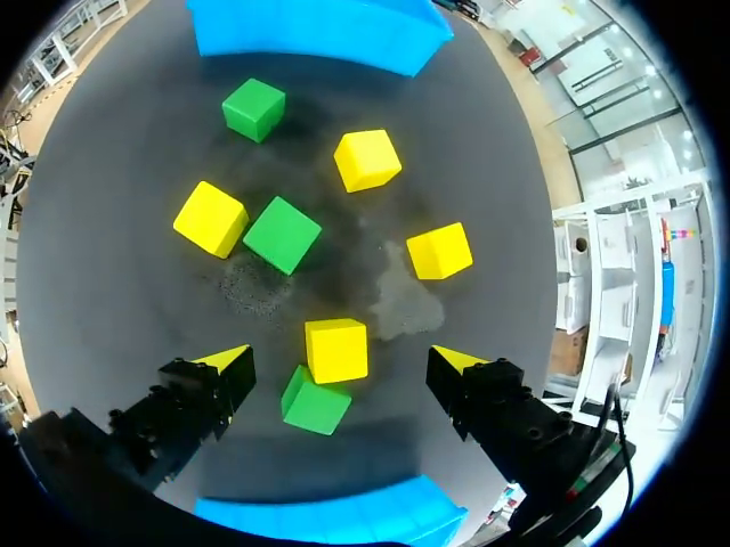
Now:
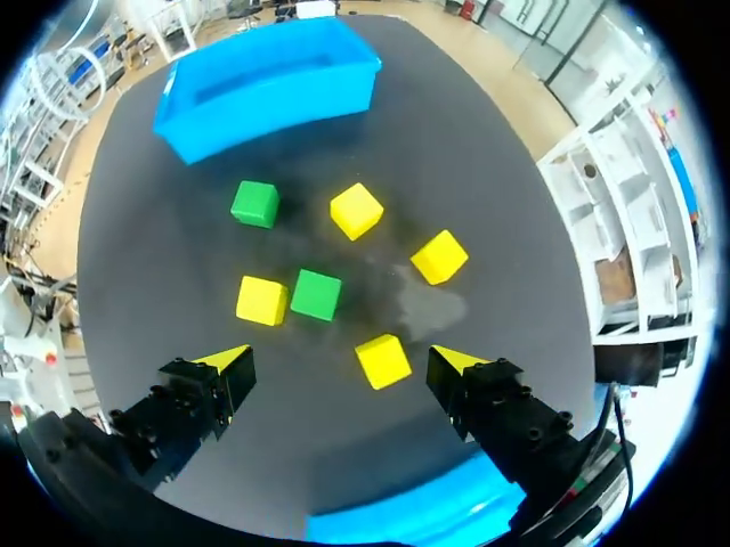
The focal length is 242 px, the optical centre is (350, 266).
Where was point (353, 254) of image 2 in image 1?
[343, 208]
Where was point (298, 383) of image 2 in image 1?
[220, 343]
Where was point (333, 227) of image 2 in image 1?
[332, 168]
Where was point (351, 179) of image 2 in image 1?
[374, 125]
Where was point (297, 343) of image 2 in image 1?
[235, 291]
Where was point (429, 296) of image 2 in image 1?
[411, 291]
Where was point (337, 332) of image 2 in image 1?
[290, 294]
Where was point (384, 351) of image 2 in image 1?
[342, 339]
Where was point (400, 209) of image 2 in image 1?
[411, 184]
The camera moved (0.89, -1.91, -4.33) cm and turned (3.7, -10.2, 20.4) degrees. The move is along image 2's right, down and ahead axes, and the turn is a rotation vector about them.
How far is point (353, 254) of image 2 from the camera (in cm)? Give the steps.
In image 1: (343, 208)
Lens distortion: small
Corrected for the turn = (343, 208) rotated by (-3.7, 10.2, -20.4) degrees = (368, 222)
Disparity in y = 222 - 254 = -32 px
Pixels from centre = 222 - 266 = -44 px
Depth = (focal length * move down - pixels from centre * move ahead) / disparity = (242 * (-1.91) - (-44) * (-4.33)) / (-32) = (-462.22 - 190.52) / (-32) = -652.74 / (-32) = 20.4 cm
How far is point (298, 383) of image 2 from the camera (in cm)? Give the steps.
In image 1: (220, 343)
Lens distortion: too large to triangulate
Depth: about 17.4 cm
